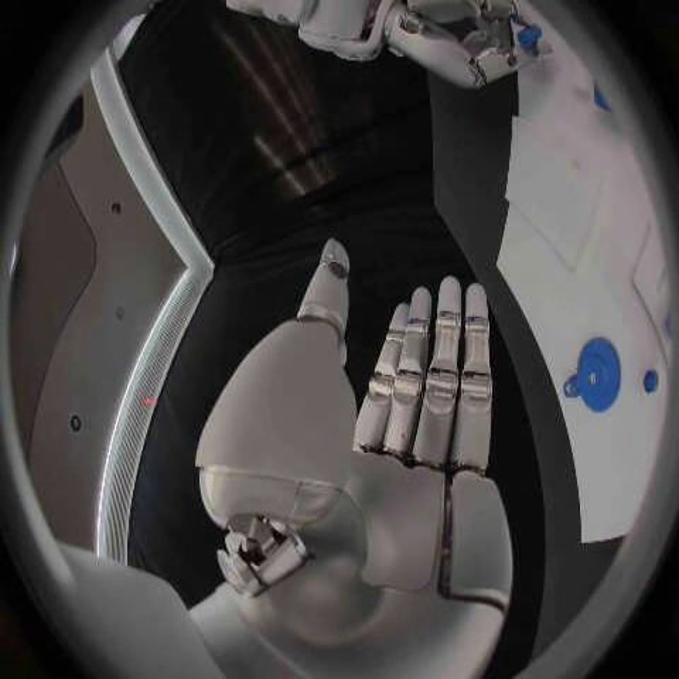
Q1. What is the distance between the camera and the point at (460, 253)? (Unit: centimeters) Round it. Spell it out.
A1. Eighty-three centimetres

Q2. Does the point at (280, 252) fall at a range of less than 90 centimetres from the camera? Reply YES or NO.
A2. NO

Q3. Is the point at (427, 150) or the point at (236, 164) the nearer one?
A3. The point at (427, 150)

Q4. Estimate the camera's range to the point at (219, 248). (Unit: centimeters) Round it. Spell it out.
A4. One hundred forty-two centimetres

